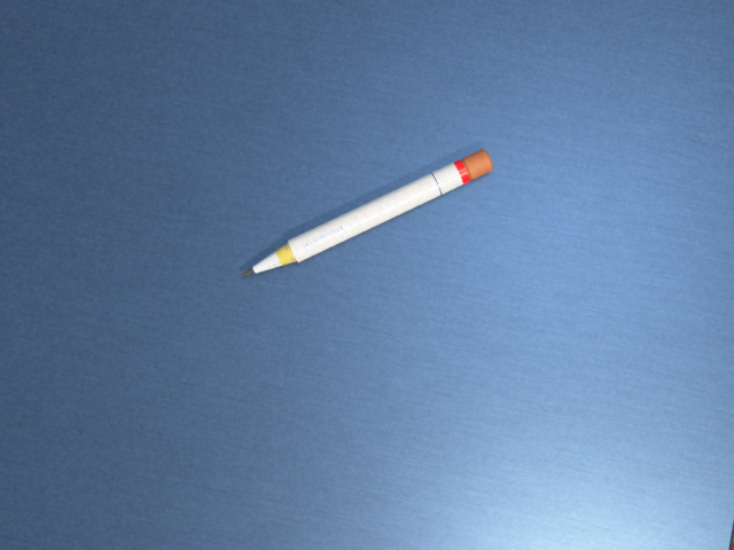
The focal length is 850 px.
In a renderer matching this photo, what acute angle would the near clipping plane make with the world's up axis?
roughly 84 deg
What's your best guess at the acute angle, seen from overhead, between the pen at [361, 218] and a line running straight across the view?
roughly 25 deg
